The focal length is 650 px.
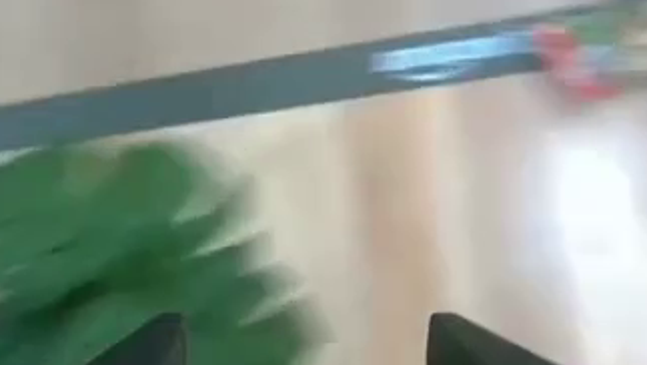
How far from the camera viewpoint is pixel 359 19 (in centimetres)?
30.1

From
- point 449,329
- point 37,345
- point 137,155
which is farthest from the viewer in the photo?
point 137,155

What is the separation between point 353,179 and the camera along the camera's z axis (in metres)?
0.289

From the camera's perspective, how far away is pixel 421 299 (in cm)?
27.8

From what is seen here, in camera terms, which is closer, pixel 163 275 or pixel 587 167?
pixel 163 275

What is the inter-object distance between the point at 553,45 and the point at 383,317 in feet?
0.429

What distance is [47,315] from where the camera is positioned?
16.1cm

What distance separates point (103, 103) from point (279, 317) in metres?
0.177

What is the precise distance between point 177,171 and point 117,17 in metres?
0.164

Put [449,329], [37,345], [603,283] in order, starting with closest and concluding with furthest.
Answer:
1. [449,329]
2. [37,345]
3. [603,283]

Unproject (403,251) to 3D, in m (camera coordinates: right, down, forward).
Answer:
(0.033, 0.030, 0.282)

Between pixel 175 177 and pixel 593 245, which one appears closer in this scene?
pixel 175 177

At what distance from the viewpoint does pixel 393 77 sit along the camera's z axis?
295 mm

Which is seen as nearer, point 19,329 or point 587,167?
point 19,329

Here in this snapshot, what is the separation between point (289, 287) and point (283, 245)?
1.9cm

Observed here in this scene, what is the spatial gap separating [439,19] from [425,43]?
12mm

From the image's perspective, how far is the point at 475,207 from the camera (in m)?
0.282

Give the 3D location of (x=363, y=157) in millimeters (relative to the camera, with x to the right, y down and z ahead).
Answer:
(17, -11, 291)

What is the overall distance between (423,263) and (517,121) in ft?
0.236

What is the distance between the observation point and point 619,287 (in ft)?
0.901

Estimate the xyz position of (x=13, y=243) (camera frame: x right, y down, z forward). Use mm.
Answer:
(-84, 16, 166)

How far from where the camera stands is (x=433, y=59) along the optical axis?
0.968 feet

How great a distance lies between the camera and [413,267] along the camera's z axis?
11.03 inches
